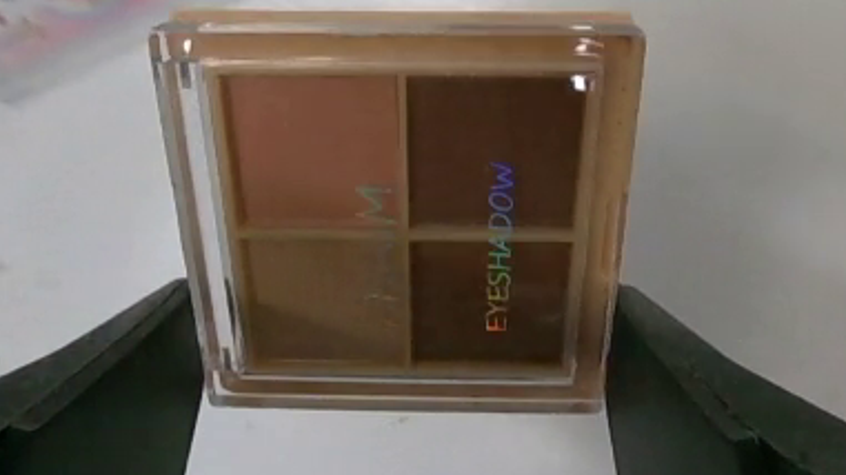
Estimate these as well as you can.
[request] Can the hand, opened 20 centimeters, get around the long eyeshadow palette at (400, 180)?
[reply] yes
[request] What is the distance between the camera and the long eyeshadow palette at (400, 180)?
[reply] 12.9 centimeters
